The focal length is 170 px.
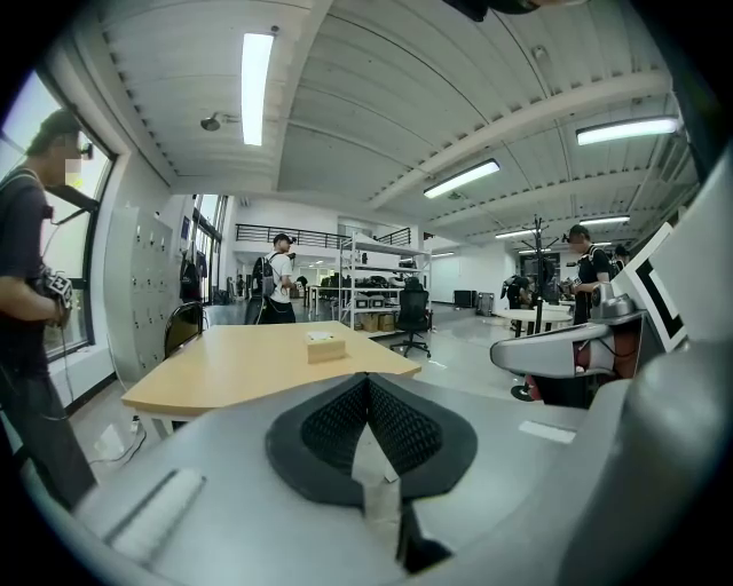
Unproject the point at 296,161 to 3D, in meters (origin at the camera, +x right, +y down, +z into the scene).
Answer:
(-1.016, -1.856, 2.040)

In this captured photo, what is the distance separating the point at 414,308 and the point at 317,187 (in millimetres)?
2715

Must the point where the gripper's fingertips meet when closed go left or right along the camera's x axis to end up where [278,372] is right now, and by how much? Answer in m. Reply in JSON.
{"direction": "left", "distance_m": 0.321}

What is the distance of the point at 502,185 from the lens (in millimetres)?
2278

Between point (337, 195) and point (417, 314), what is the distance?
2652 millimetres

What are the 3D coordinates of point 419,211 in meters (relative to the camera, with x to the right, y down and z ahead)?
(1.239, -1.884, 3.765)

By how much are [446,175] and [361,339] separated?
9.147 ft

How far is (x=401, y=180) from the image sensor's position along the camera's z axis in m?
2.519

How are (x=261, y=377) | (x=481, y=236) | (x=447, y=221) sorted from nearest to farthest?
(x=261, y=377) < (x=447, y=221) < (x=481, y=236)

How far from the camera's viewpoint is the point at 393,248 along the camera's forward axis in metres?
3.366

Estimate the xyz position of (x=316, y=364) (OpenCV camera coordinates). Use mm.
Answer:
(-196, 287, 631)

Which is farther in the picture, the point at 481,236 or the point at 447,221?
the point at 481,236

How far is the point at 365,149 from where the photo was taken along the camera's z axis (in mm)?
1878

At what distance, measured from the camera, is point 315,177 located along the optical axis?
2495 millimetres

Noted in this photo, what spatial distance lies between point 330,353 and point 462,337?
11.644 ft

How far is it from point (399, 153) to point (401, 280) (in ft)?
7.408

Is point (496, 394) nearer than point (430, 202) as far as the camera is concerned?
Yes

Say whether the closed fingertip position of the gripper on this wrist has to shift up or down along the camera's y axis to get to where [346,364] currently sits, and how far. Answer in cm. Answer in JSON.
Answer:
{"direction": "down", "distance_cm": 23.4}

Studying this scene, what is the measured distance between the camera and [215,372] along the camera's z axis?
1.500 feet

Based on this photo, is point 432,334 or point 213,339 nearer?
point 213,339

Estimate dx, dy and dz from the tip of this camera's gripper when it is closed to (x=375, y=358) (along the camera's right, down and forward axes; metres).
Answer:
(0.026, 0.232, 0.588)

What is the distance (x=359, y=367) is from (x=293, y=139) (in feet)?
8.205

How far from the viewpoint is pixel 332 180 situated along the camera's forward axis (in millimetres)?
2585

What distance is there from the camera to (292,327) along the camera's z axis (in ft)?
3.831

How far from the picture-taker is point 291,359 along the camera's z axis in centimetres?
65.6

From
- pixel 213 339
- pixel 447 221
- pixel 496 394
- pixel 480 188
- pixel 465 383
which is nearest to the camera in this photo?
pixel 213 339

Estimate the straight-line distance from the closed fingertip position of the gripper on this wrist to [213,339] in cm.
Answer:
107.8
